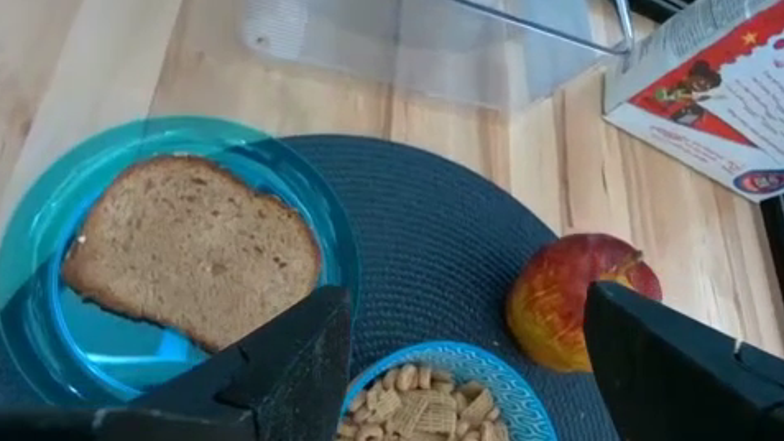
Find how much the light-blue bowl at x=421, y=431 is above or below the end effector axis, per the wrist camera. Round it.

Down 5in

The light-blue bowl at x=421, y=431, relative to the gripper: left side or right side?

Left

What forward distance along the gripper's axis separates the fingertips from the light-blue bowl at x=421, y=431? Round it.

Approx. 3in

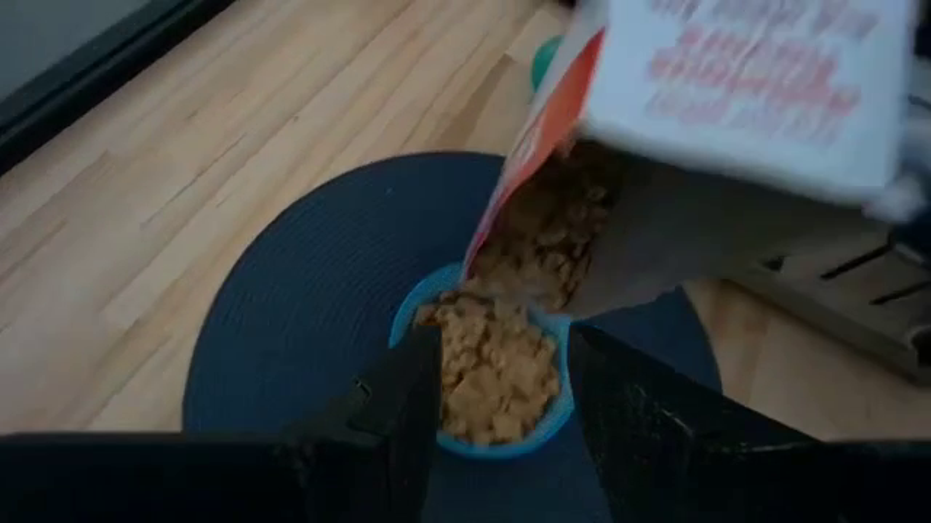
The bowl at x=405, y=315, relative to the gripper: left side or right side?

Left

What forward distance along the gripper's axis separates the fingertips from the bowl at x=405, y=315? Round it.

Approx. 7in

